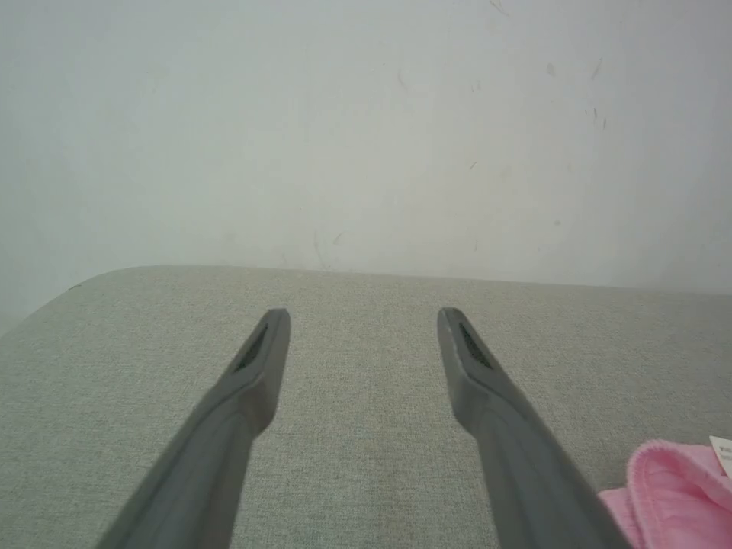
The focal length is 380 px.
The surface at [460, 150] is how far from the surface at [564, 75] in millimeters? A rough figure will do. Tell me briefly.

Straight line: 169 mm.

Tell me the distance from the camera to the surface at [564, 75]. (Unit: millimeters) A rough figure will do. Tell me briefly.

Depth: 496 mm.

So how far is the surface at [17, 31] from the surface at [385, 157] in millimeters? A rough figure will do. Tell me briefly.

Somewhere around 527 mm.

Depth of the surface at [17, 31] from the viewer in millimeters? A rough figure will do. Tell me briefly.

488 mm from the camera.

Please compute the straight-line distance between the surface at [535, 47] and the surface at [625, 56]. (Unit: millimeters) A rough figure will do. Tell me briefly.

That's roughly 126 mm.

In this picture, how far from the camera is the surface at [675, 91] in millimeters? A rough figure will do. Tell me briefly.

499 mm or so.

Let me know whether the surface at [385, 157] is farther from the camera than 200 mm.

Yep.

